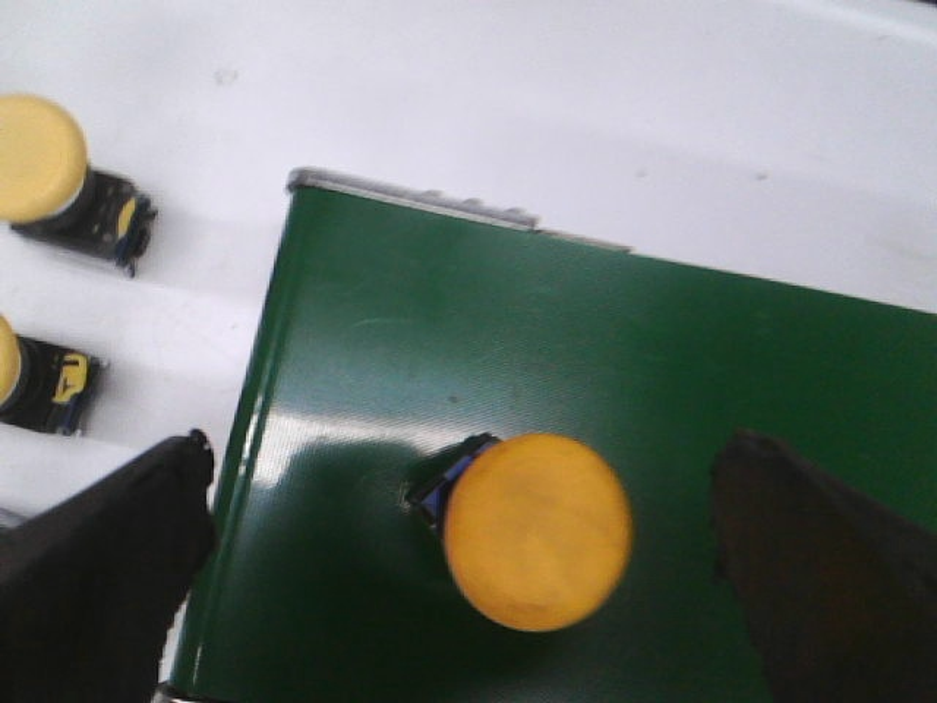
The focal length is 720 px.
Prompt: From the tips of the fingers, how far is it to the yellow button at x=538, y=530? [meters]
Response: 0.036 meters from the fingertips.

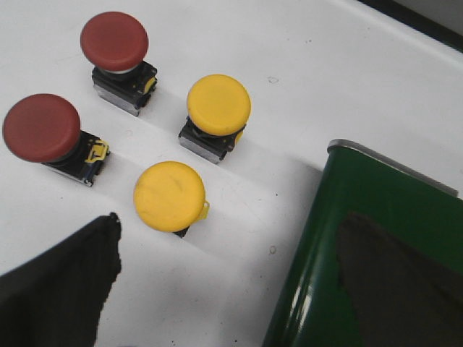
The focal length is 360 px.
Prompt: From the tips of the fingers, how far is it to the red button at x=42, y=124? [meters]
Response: 0.133 meters from the fingertips.

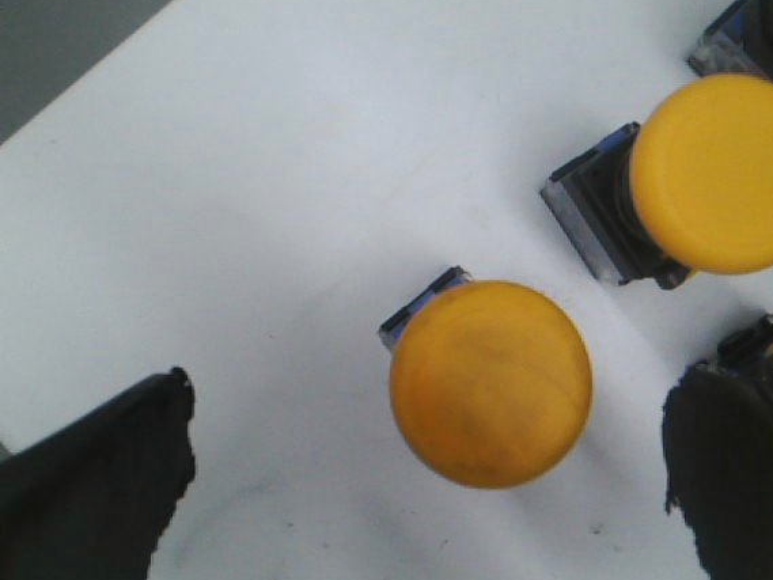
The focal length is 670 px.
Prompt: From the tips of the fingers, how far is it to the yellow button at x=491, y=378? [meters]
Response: 0.018 meters from the fingertips.

